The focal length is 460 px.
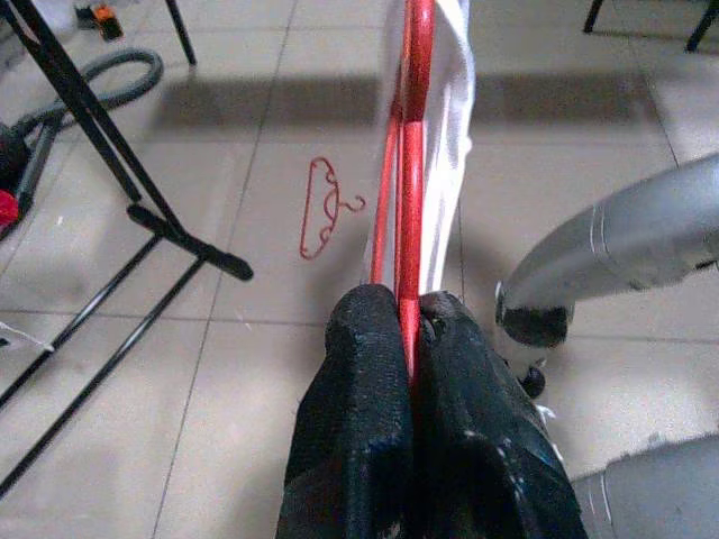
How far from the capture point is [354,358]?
6.7cm

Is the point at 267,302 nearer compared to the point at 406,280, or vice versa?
the point at 406,280

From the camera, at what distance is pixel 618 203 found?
43.6 centimetres

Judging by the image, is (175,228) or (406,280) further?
(175,228)

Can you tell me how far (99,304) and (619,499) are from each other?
1072mm

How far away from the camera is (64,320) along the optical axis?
3.407ft

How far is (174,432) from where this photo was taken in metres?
0.89

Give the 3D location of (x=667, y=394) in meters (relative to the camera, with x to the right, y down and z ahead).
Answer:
(0.584, 0.244, 0.879)

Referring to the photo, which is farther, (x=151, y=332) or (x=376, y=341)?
(x=151, y=332)

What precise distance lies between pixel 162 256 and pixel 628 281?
3.287ft

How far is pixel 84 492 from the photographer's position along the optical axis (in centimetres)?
84.5

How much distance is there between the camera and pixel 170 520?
81.8 centimetres

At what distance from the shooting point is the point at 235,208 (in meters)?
1.17

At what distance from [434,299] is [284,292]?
3.196 feet

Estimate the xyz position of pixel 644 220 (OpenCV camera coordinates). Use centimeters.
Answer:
(24.9, -4.3, 40.8)

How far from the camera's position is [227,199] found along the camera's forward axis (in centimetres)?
119.0

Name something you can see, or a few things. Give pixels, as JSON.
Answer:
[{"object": "red hanger", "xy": [409, 170]}]

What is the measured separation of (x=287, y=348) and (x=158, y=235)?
1.501 ft
